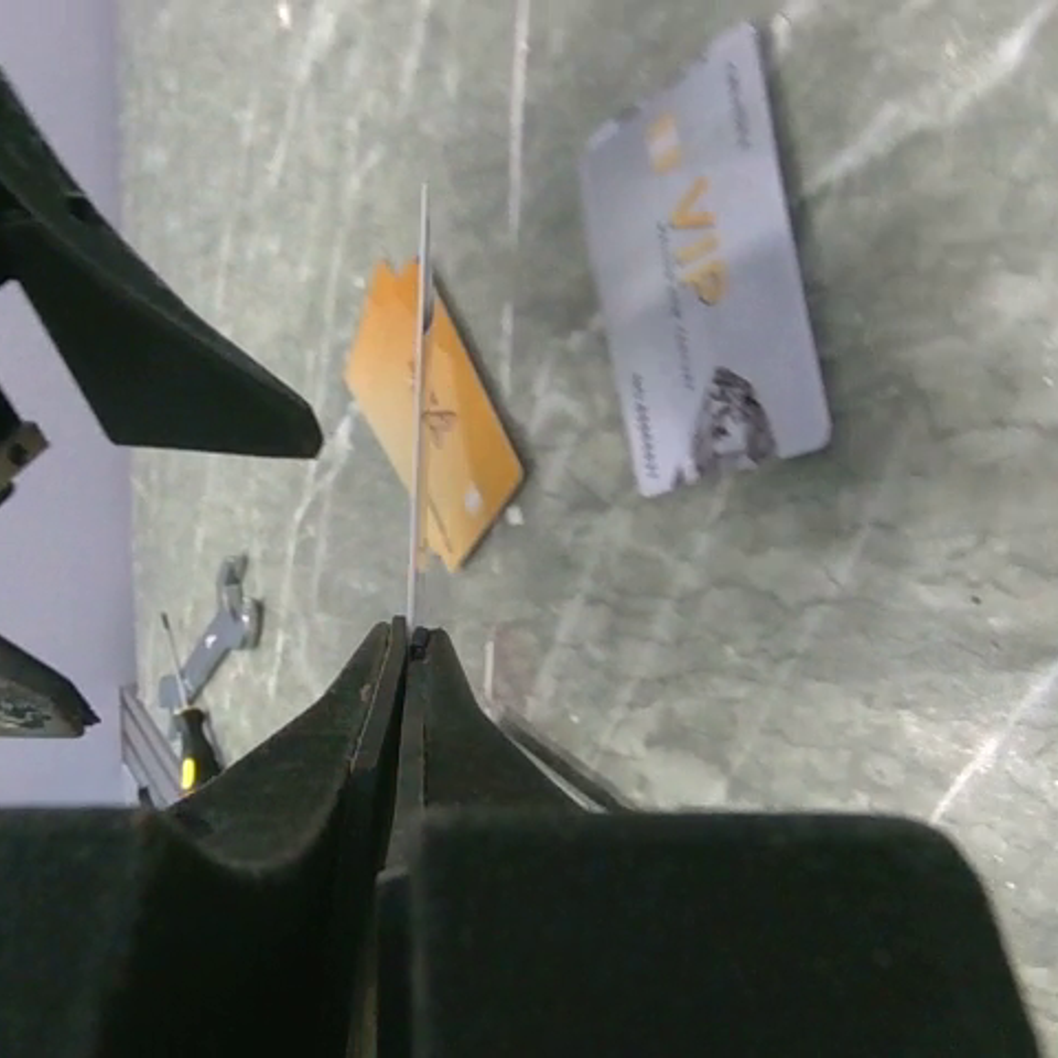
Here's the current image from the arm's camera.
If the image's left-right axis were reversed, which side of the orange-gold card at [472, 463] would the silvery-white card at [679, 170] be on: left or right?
left
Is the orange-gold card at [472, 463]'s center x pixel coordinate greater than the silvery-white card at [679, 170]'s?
no
